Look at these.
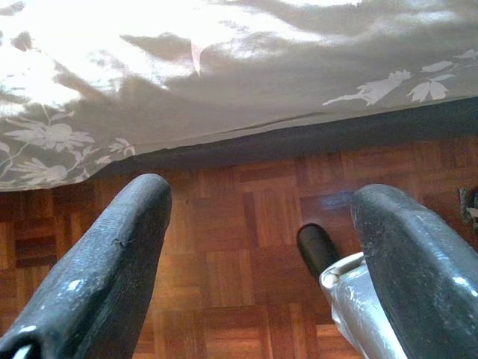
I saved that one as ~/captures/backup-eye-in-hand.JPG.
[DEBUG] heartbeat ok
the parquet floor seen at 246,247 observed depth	70 centimeters.
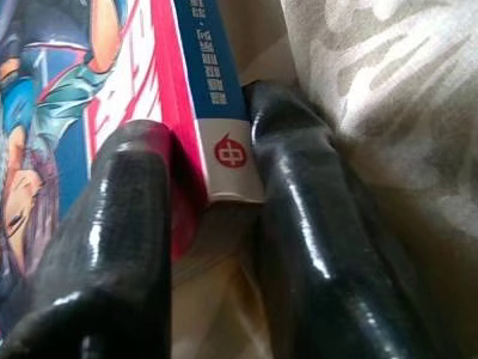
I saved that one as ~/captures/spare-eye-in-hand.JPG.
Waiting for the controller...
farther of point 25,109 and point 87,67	Point 25,109.
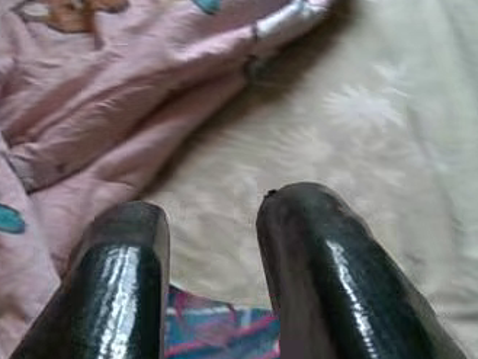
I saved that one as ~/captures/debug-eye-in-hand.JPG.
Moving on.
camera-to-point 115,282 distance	7 centimeters.
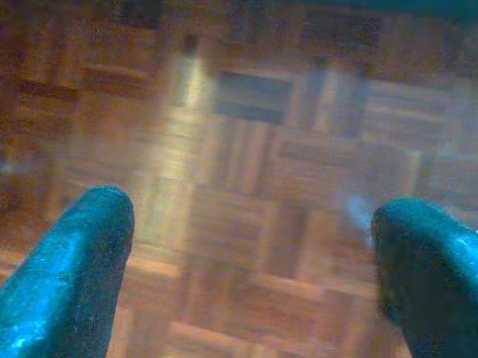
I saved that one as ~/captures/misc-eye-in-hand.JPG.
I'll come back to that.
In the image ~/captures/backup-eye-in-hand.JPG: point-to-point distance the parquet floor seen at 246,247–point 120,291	66 centimeters.
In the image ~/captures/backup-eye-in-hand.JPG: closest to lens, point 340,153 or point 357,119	Point 357,119.
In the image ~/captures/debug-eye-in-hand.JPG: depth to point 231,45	66 centimeters.
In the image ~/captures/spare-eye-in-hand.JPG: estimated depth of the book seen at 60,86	15 centimeters.
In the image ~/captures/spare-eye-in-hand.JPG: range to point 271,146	8 centimeters.
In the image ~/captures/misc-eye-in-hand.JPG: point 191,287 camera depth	69 centimeters.
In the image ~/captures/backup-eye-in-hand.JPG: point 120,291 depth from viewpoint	6 centimeters.
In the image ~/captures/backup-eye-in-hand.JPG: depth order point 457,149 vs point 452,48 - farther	Point 457,149.
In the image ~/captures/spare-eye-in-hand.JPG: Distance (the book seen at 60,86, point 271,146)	9 centimeters.
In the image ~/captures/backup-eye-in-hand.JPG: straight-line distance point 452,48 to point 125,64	32 centimeters.
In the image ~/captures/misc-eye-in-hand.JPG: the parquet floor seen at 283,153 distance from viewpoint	68 centimeters.
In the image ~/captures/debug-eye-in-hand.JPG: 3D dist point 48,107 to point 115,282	55 centimeters.
